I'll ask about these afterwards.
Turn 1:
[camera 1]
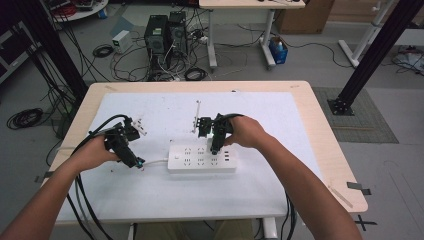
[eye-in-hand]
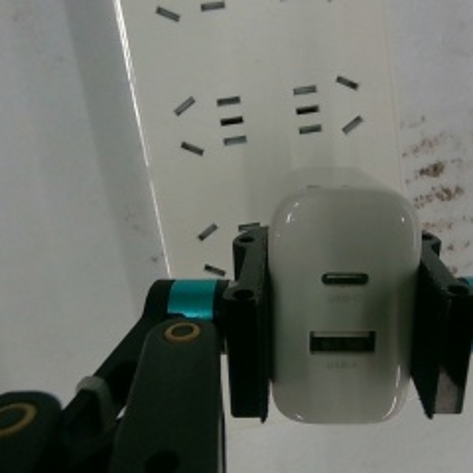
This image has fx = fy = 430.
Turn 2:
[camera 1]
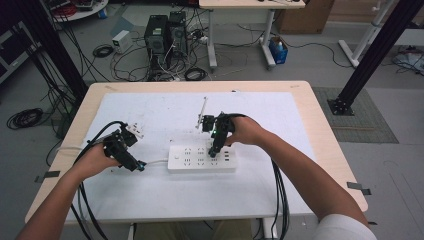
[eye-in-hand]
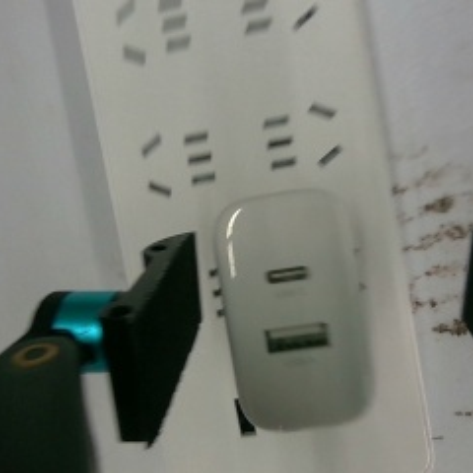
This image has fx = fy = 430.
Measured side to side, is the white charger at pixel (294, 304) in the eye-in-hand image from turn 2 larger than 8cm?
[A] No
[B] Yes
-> [A]
